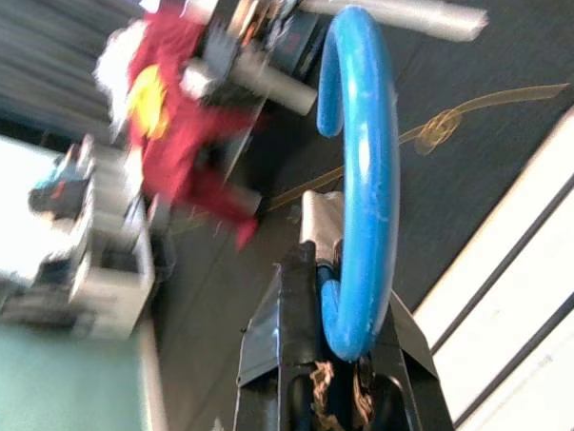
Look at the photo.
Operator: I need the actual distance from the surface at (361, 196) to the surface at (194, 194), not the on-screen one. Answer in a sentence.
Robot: The 3D distance between the surface at (361, 196) and the surface at (194, 194) comes to 1159 mm.
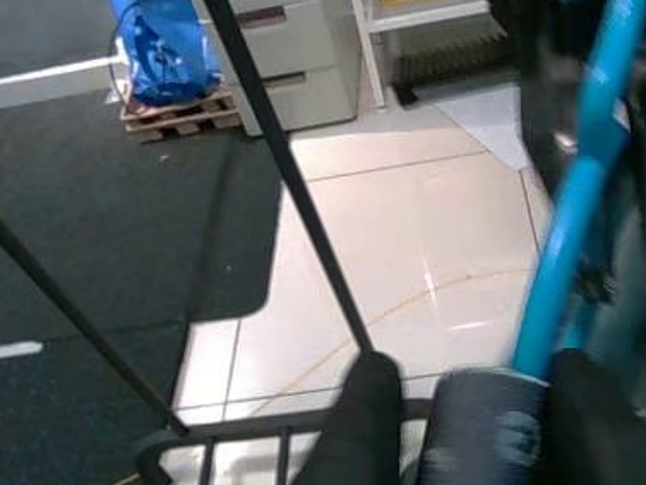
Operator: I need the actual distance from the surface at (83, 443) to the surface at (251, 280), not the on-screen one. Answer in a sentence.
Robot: The 3D distance between the surface at (83, 443) and the surface at (251, 280) comes to 379 mm.
